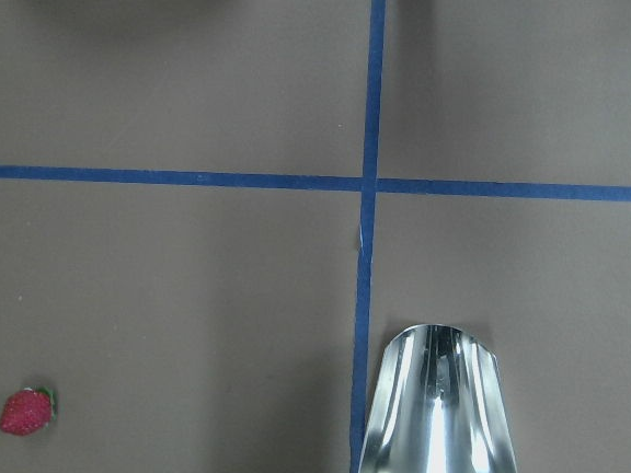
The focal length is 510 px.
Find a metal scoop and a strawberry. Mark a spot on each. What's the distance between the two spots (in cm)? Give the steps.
Metal scoop: pixel (437, 426), depth ≈ 32.4 cm
Strawberry: pixel (29, 410), depth ≈ 35.3 cm
Offset in the image plane ≈ 27.9 cm
Depth offset = 35.3 - 32.4 = 2.9 cm
Total distance = √(offset in the image plane² + depth offset²) = √(27.9² + 2.9²) = 28.1 cm
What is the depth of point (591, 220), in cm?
33.7
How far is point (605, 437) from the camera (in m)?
0.330
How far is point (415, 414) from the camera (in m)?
0.327
